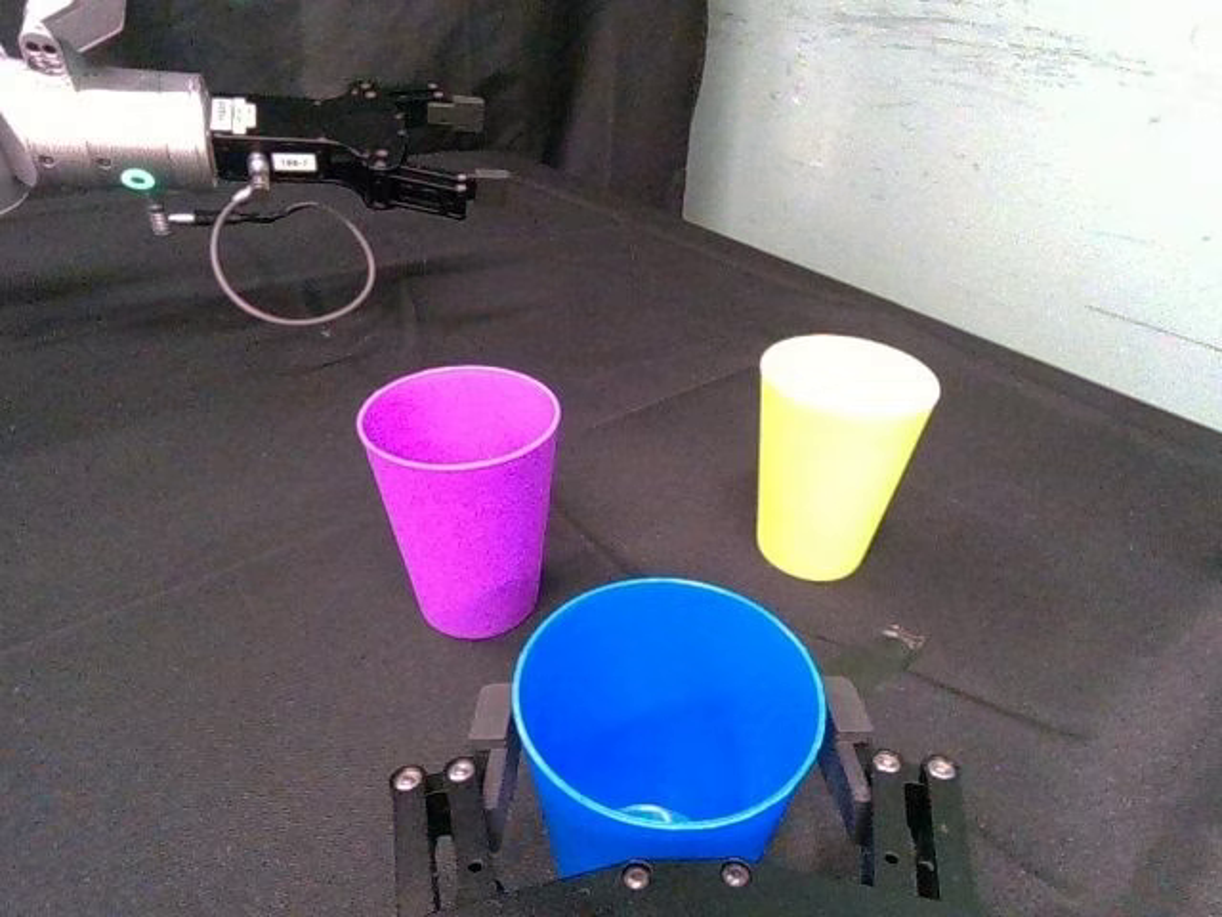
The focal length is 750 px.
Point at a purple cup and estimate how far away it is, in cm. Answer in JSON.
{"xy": [461, 438], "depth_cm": 27.7}
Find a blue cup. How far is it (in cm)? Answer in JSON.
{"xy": [669, 702], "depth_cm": 19.7}
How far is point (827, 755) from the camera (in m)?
0.16
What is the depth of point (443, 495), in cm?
22.1
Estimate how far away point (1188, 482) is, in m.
0.37
